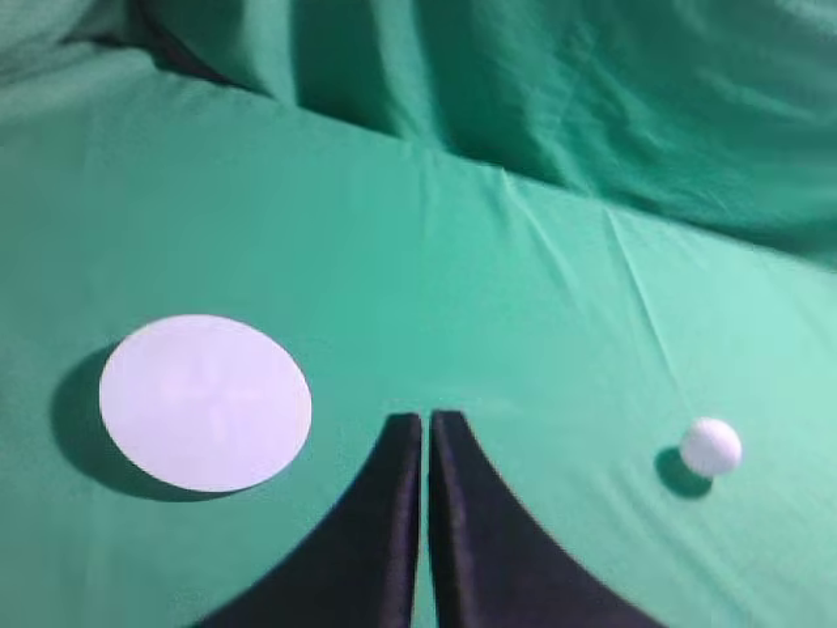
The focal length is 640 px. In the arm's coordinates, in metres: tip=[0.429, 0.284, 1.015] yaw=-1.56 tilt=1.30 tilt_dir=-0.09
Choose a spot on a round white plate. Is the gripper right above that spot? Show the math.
Round white plate: pixel (205, 401)
Where the gripper would land: below the picture
Gap right in the picture ≈ -0.060 m
Gap up in the picture ≈ 0.176 m
Picture right, in the arm's axes = (cos(yaw), sin(yaw)) = (cos(-1.56), sin(-1.56)) = (0.011, -1.000)
Picture up, in the arm's axes = (-sin(yaw), cos(yaw)) = (1.000, 0.011)
Move = gap right * picture right + gap up * picture up = -0.060 * (0.011, -1.000) + 0.176 * (1.000, 0.011) = (0.175, 0.062) m
Target = tip + move = (0.429, 0.284) + (0.175, 0.062) = (0.604, 0.346) m
Distance to move = sqrt(0.175^2 + 0.062^2) = 0.186 m
Lined up (within 0.02 m)? 0.186 >= 0.02, so no
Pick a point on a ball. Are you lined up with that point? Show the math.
Ball: pixel (710, 448)
Where the gripper would land: below the picture
Gap right in the picture ≈ 0.263 m
Gap up in the picture ≈ 0.205 m
Picture right, in the arm's axes = (cos(yaw), sin(yaw)) = (cos(-1.56), sin(-1.56)) = (0.011, -1.000)
Picture up, in the arm's axes = (-sin(yaw), cos(yaw)) = (1.000, 0.011)
Move = gap right * picture right + gap up * picture up = 0.263 * (0.011, -1.000) + 0.205 * (1.000, 0.011) = (0.208, -0.261) m
Target = tip + move = (0.429, 0.284) + (0.208, -0.261) = (0.637, 0.023) m
Distance to move = sqrt(0.208^2 + (-0.261)^2) = 0.334 m
Lined up (within 0.02 m)? 0.334 >= 0.02, so no
